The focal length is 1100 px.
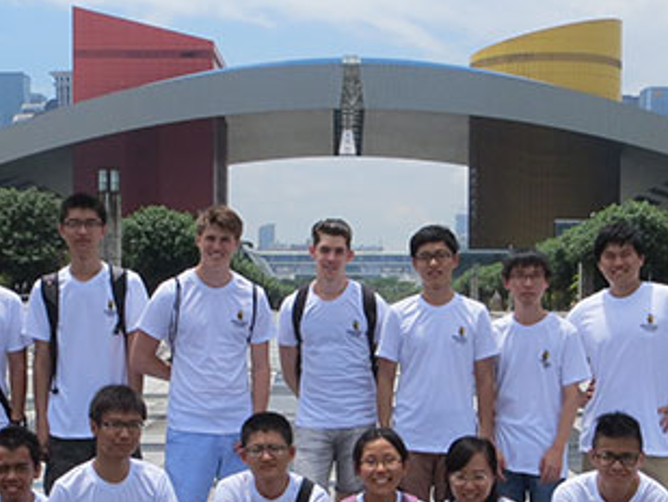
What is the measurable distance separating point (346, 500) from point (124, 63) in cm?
7311

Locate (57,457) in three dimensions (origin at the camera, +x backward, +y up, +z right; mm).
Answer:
(-4473, -850, -1139)

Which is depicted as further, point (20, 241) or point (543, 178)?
point (543, 178)

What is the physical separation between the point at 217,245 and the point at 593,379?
1.68 metres

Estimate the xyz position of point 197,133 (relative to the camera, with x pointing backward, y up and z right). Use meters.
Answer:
(-61.34, 6.51, -7.57)

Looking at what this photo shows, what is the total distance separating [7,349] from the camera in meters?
4.60

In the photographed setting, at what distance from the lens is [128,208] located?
62392mm

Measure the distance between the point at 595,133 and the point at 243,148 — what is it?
865 inches

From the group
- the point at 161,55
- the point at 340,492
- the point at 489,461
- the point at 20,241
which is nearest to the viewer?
the point at 489,461

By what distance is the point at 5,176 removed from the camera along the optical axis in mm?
65209

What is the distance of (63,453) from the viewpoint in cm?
447

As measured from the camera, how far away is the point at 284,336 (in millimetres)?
4538

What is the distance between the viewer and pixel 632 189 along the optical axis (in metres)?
64.8

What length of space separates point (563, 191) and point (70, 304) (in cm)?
6190

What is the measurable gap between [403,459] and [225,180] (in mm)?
62017

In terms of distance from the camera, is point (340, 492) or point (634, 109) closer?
point (340, 492)

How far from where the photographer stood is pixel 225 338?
14.7 ft

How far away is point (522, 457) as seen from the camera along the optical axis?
4.42 m

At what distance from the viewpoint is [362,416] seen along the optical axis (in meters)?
4.49

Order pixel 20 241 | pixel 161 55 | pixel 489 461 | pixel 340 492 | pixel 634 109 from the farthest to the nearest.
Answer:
1. pixel 161 55
2. pixel 634 109
3. pixel 20 241
4. pixel 340 492
5. pixel 489 461

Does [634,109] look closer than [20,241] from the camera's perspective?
No

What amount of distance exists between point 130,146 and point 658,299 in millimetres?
59133

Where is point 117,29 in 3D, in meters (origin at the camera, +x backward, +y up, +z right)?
(-74.21, 14.78, -14.47)
